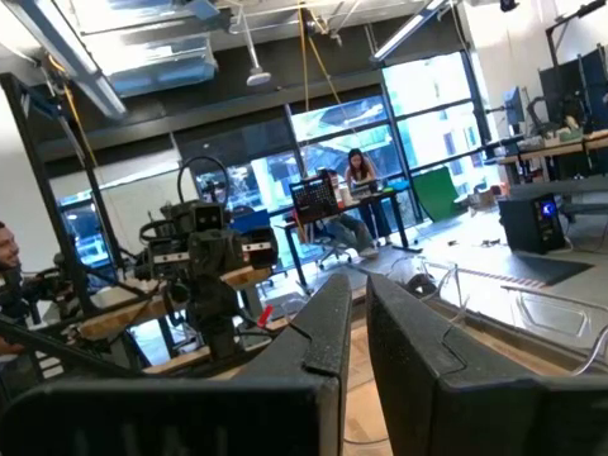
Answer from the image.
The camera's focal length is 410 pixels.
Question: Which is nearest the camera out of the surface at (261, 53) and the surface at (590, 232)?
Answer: surface at (590, 232)

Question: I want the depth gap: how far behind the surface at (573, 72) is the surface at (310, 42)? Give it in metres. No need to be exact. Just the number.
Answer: 1.1

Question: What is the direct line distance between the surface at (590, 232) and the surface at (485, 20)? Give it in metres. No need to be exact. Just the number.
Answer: 2.5

